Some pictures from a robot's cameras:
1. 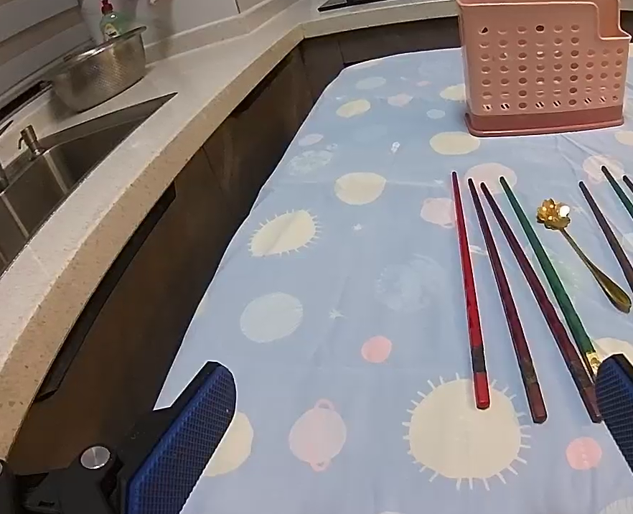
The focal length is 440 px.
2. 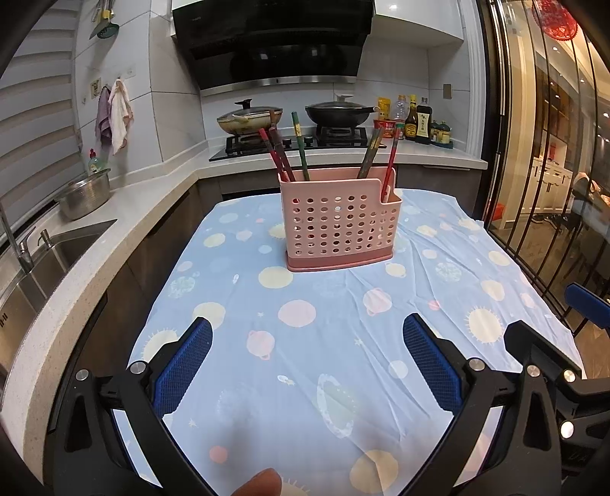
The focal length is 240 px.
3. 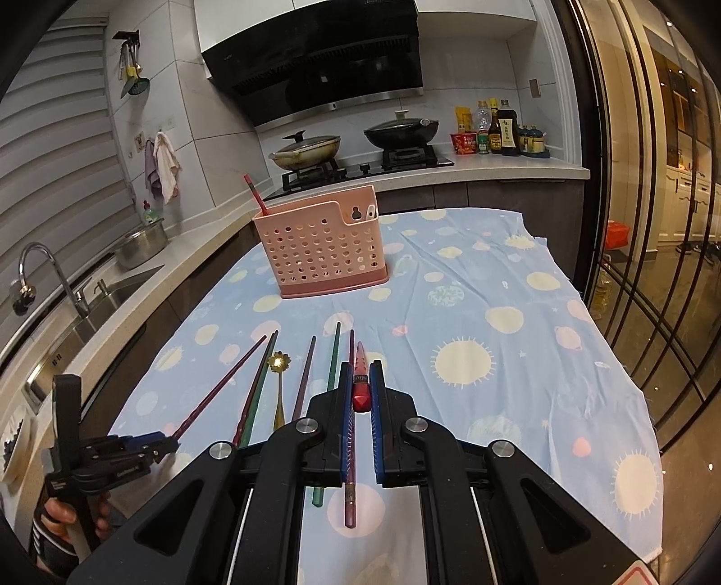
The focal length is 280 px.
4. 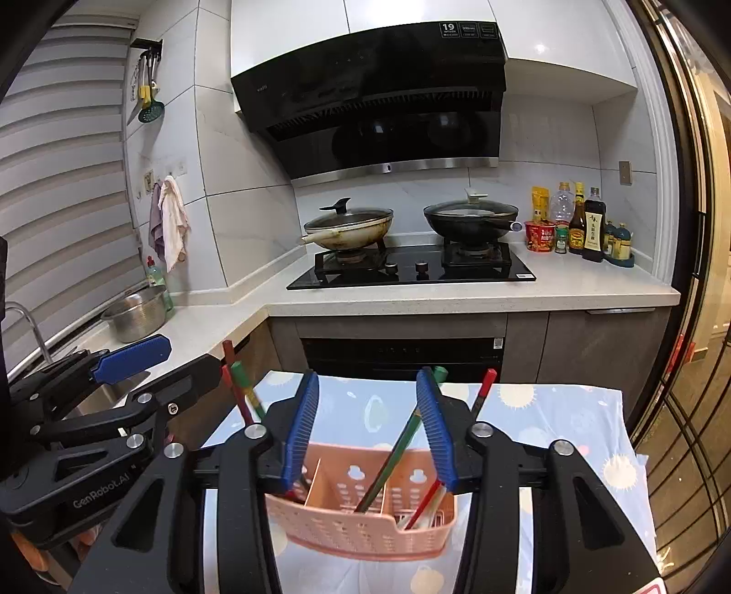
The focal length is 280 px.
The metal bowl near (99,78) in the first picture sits 33 inches from the camera.
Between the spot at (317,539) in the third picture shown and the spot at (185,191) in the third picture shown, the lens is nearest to the spot at (317,539) in the third picture shown.
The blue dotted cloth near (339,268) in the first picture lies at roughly 13 inches from the camera.
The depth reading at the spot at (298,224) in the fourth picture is 51 inches.
